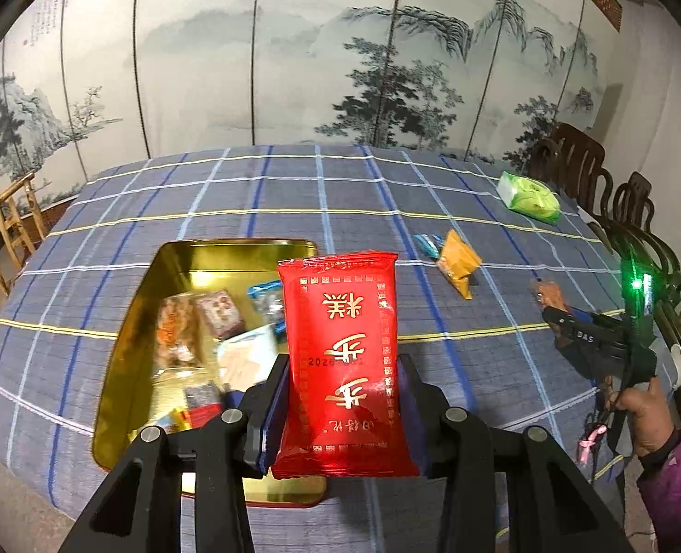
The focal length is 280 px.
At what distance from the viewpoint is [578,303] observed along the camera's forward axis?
333 millimetres

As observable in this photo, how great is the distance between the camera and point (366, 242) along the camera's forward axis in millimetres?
369

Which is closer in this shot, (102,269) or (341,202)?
(102,269)

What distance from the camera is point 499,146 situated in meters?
1.18

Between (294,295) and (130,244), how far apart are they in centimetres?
36.6

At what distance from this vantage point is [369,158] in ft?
1.87

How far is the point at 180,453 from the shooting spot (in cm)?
5.9

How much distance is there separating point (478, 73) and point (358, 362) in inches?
52.92

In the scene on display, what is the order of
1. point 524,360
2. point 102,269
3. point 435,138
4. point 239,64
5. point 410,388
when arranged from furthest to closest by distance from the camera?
point 435,138
point 239,64
point 102,269
point 524,360
point 410,388

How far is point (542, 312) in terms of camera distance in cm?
30.4

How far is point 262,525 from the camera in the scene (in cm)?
14.1

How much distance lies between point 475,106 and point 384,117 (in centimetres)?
45.0

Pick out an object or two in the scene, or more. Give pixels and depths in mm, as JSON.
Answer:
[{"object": "sealed red snack packet", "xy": [344, 368], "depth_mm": 102}, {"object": "orange snack bag", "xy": [458, 262], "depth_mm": 313}, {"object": "green tissue pack", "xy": [528, 198], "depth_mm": 470}, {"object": "open gold tin", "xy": [130, 327], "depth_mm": 201}, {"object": "small blue wrapped sweet", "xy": [427, 245], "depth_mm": 347}, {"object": "desk", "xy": [255, 198], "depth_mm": 424}]

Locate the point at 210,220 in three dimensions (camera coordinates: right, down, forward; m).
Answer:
(-0.188, -0.082, 0.377)

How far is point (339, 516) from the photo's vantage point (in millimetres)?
153

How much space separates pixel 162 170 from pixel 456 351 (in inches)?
25.01

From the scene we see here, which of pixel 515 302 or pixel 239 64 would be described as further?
pixel 239 64

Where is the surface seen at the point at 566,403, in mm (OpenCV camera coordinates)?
(256, 141, 220)
